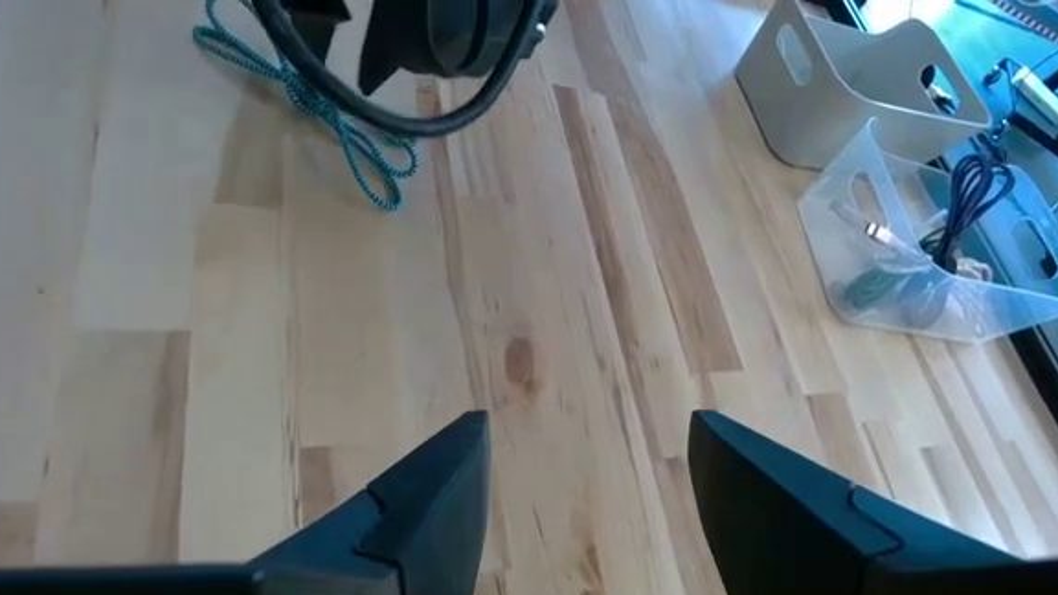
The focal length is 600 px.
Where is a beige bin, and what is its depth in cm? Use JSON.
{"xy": [827, 76], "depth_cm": 44.9}
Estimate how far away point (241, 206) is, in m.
0.295
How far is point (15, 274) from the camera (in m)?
0.242
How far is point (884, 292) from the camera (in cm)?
41.6
